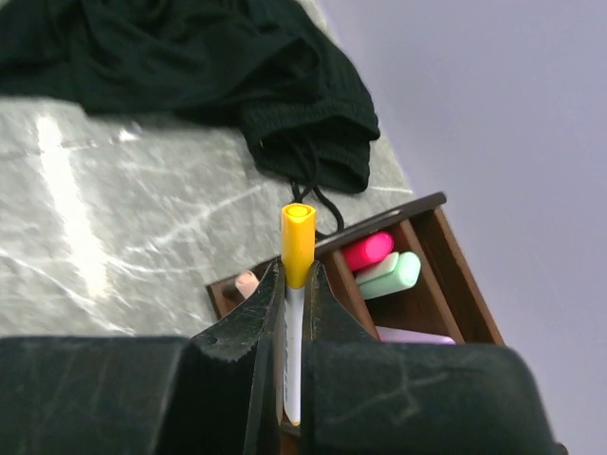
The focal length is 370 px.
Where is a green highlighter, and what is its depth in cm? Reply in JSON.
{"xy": [395, 274], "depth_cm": 22.3}
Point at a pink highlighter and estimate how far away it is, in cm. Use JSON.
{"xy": [370, 250], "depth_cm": 23.1}
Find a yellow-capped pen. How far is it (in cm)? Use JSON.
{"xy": [298, 220], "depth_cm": 13.2}
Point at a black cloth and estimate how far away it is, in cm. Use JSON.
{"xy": [248, 63], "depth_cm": 30.9}
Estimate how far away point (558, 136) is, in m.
0.322
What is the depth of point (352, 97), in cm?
39.2
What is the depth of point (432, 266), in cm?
26.3
